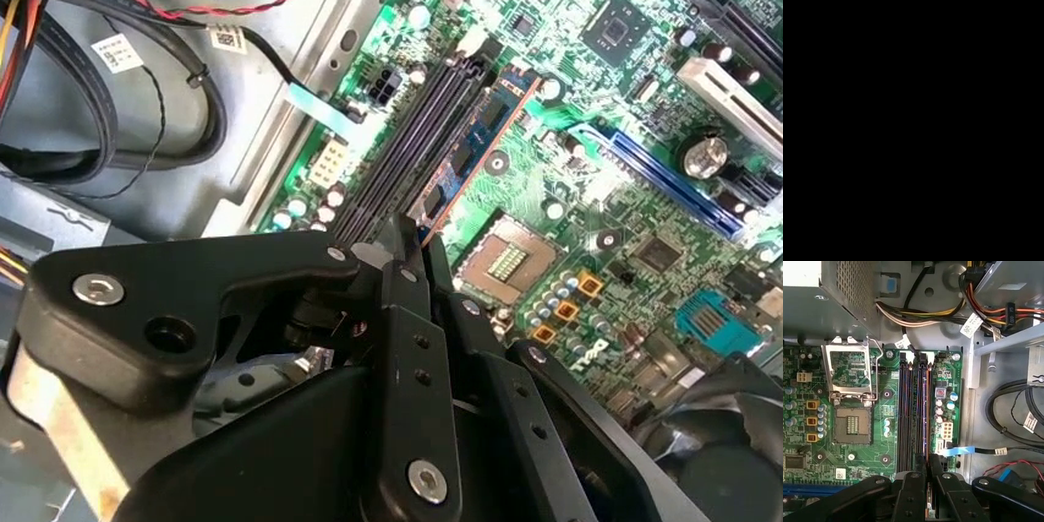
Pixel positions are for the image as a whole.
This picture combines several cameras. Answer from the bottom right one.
Width of the open processor socket at (852,424) please. Round it.
Answer: Approx. 4 centimeters.
Depth of the ram at (926,414) from the viewer? Round it.
Answer: Approx. 23 centimeters.
Give me the depth of the open processor socket at (852,424). Round it.
Answer: Approx. 24 centimeters.
